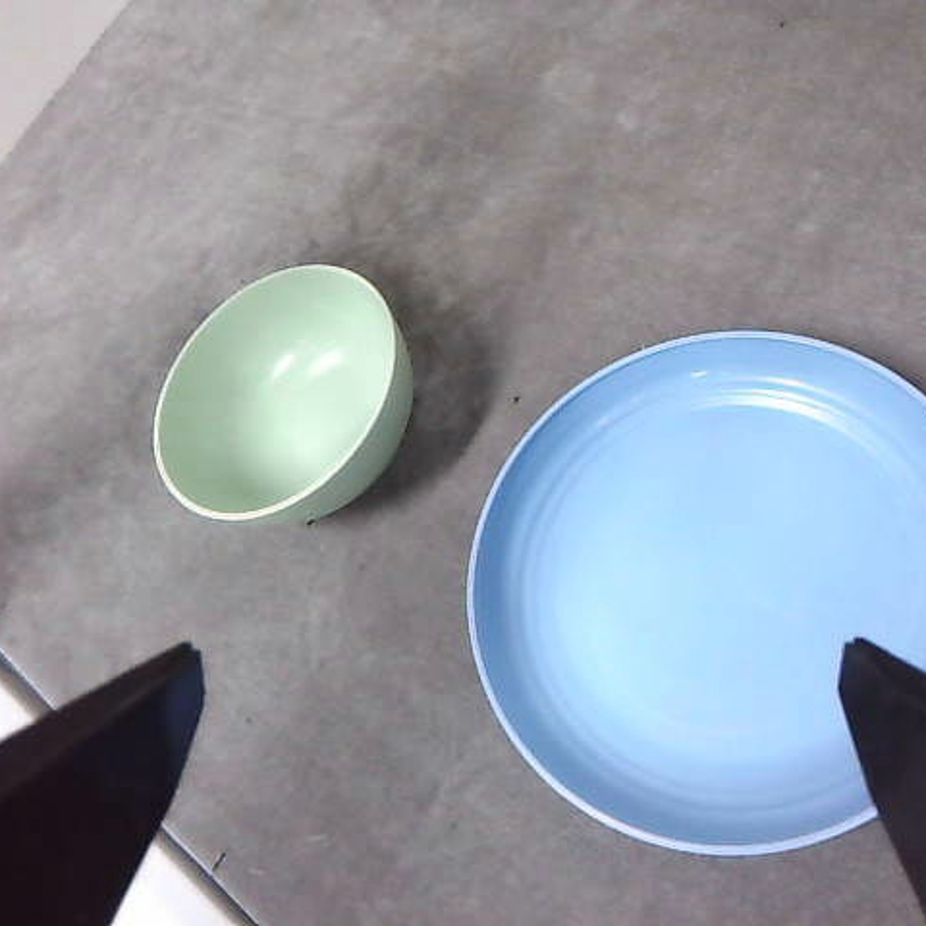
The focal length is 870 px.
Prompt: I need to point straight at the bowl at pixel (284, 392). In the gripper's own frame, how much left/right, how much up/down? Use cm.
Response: Left by 13 centimeters; down by 6 centimeters

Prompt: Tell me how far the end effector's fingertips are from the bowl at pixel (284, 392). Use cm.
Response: 37 centimeters

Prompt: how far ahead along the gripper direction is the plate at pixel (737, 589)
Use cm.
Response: 19 centimeters

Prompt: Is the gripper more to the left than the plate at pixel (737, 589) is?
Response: Yep

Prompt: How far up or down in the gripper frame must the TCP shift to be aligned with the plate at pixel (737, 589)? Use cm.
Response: Down by 10 centimeters

